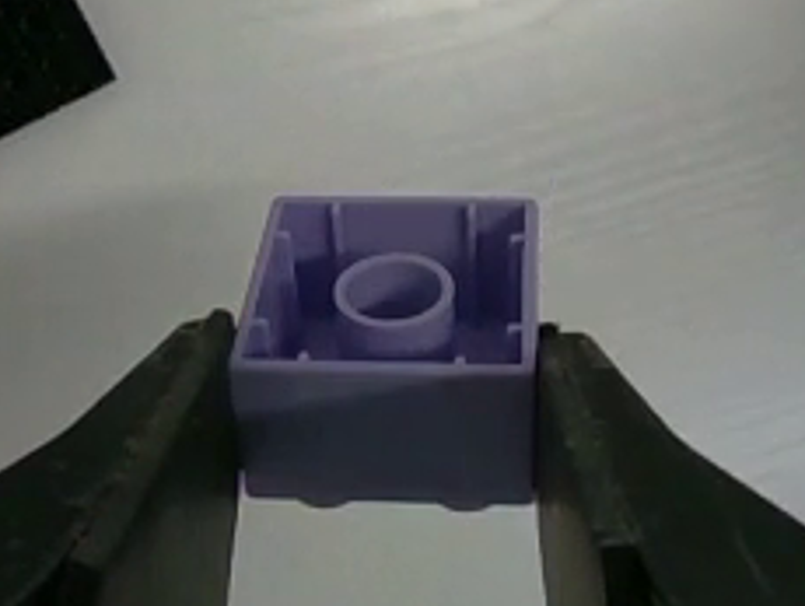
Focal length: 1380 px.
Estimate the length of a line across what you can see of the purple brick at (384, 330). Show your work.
Physical size ≈ 3.5 cm
Edges: (381, 497), (388, 199)
Size in pixels = √((388 - 381)² + (497 - 199)²) = 298 px
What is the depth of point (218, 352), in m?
0.136
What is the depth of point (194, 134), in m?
0.261
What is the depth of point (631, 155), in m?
0.279
